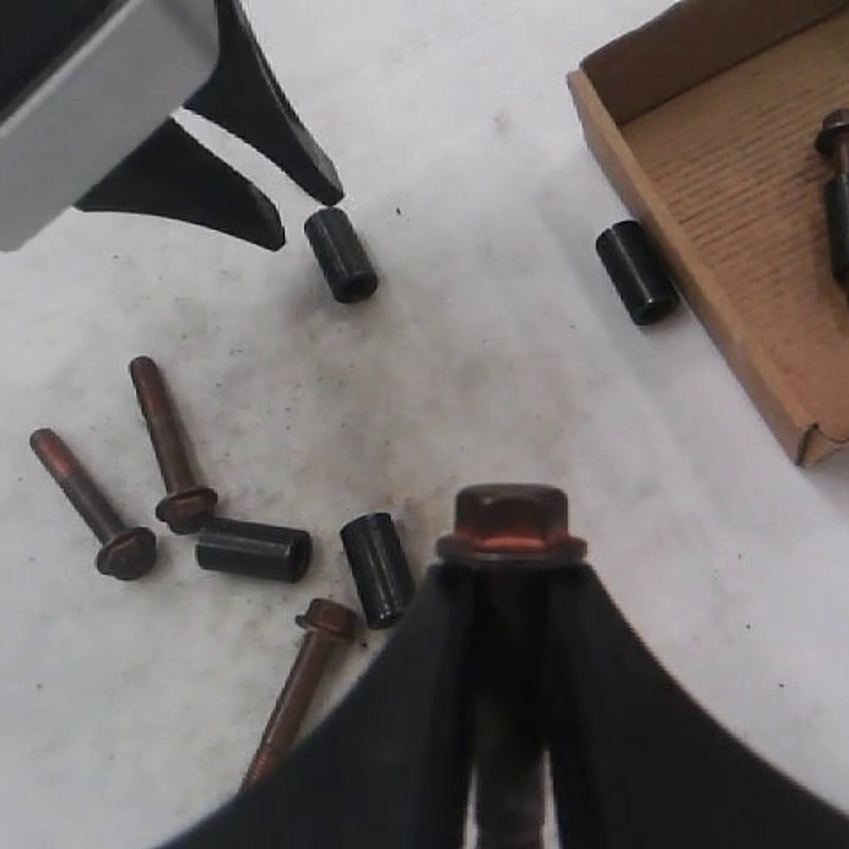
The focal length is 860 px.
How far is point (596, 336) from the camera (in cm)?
31.0
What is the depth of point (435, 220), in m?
0.340
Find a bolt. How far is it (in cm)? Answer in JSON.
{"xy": [512, 526], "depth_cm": 11.1}
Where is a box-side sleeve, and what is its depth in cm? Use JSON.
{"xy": [635, 273], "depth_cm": 29.9}
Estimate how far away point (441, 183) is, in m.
0.346
